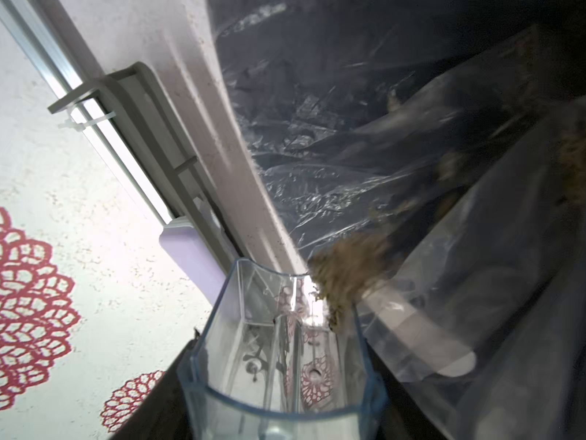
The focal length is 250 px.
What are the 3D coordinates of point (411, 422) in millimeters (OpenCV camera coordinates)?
(29, 47, 64)

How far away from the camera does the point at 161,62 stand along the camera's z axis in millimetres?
288

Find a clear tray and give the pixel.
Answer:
(278, 362)

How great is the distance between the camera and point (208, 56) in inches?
12.19

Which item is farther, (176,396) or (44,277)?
(44,277)

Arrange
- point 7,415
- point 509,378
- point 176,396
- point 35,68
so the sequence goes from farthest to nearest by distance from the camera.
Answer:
1. point 7,415
2. point 35,68
3. point 509,378
4. point 176,396

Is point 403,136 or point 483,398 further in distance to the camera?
point 403,136

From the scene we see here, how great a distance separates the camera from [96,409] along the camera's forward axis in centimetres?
42.5

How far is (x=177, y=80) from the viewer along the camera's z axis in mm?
303

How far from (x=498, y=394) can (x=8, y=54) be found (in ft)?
1.434

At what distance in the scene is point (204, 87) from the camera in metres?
0.321

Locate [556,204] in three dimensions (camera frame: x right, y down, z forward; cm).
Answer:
(11.9, -0.7, 11.9)

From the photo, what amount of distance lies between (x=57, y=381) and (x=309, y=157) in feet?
1.687

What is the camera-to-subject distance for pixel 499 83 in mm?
150

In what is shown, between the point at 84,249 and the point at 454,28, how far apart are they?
0.439 meters

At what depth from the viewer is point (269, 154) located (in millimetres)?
201

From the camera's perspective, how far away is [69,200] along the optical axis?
0.957 feet

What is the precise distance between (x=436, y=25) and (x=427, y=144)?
0.065 metres
